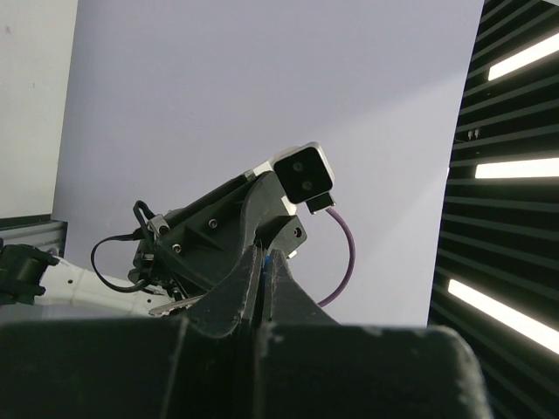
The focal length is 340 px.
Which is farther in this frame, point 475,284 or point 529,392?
point 475,284

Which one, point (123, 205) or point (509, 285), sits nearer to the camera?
point (123, 205)

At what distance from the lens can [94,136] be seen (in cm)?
79.8

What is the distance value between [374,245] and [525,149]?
178.8 cm

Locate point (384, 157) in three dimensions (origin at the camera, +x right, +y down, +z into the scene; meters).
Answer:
(0.261, -0.136, 0.836)

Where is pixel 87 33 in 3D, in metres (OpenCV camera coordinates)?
(-0.437, -0.414, 0.780)

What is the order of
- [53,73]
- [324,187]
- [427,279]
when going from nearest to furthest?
[324,187] < [53,73] < [427,279]

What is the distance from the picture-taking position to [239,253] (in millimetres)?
194

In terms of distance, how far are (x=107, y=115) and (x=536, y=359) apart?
223.9 centimetres

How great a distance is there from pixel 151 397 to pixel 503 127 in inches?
103.41

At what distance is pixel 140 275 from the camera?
1.152 ft

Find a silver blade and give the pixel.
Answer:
(180, 304)

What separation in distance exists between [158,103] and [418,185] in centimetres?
65.7

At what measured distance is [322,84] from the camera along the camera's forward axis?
0.818 m

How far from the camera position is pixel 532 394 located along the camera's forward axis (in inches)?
70.29

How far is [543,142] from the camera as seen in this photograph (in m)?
1.889

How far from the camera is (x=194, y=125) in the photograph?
2.656 feet

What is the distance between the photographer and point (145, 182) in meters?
0.812
